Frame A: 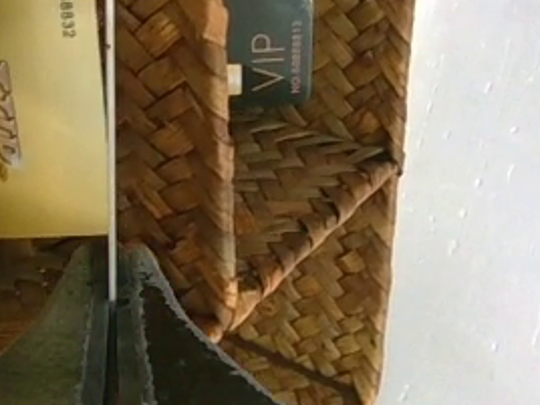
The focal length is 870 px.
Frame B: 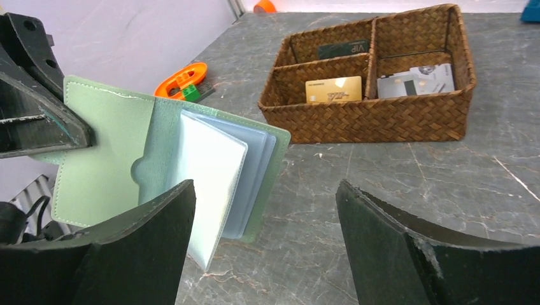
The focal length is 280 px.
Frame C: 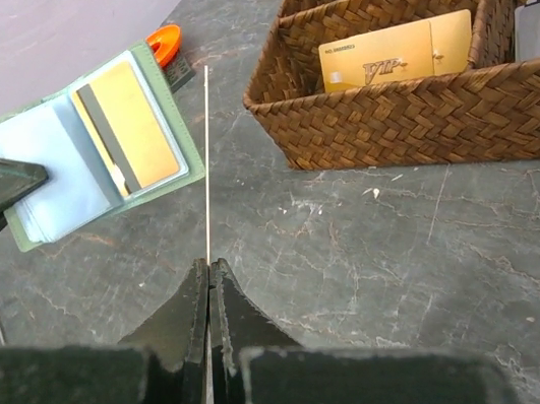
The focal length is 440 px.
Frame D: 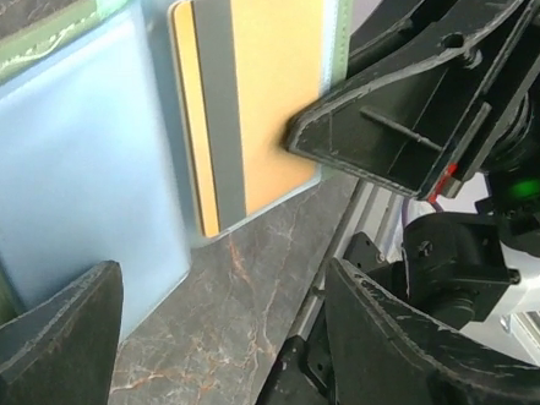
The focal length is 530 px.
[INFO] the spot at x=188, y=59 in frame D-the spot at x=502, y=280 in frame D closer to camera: the spot at x=188, y=59 in frame D
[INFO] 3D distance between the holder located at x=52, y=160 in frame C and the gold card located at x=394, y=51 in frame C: 0.26 m
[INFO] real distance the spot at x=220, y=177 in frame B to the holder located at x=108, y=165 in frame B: 0.08 m
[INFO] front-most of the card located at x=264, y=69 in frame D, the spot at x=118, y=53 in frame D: the spot at x=118, y=53 in frame D
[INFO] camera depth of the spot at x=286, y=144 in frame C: 0.34 m
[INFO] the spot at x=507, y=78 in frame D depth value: 0.23 m
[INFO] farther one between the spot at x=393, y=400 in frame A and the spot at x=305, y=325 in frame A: the spot at x=393, y=400 in frame A
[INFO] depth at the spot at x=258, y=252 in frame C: 0.35 m
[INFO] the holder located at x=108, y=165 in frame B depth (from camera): 0.18 m
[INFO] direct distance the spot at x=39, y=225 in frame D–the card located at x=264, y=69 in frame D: 0.08 m
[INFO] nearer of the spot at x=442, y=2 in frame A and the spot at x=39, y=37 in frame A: the spot at x=39, y=37 in frame A
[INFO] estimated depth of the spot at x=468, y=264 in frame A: 0.47 m
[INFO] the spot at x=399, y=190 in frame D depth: 0.24 m
